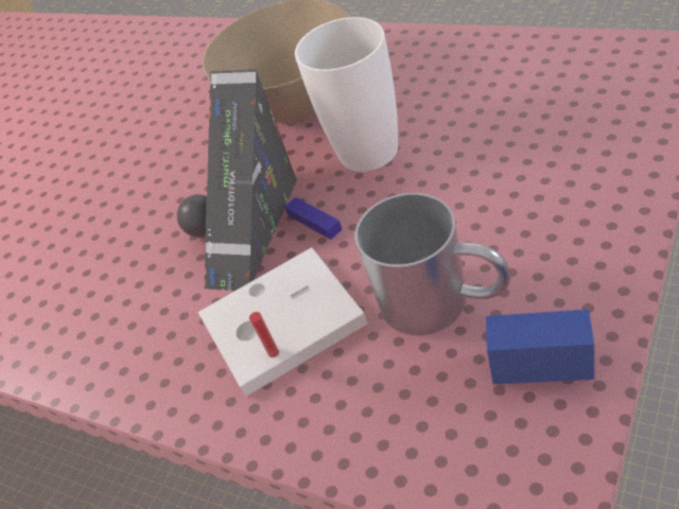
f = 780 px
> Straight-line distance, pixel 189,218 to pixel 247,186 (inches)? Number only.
3.0
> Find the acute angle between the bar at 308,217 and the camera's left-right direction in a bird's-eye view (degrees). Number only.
44
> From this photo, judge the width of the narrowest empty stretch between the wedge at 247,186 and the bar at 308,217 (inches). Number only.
0.3
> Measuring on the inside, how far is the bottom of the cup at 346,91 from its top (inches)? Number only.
5.0
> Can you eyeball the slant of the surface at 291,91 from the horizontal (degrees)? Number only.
67
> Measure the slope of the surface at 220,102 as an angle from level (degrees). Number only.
43
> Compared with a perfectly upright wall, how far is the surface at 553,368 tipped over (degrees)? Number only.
0
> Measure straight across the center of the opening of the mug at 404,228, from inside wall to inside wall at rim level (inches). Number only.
2.9
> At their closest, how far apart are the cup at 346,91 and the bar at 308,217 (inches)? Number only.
2.5
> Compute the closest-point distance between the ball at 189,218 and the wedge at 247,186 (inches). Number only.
0.3
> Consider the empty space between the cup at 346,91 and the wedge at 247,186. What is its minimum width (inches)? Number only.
1.5
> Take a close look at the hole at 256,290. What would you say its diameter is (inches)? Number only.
0.6
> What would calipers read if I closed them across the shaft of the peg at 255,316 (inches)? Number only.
0.4
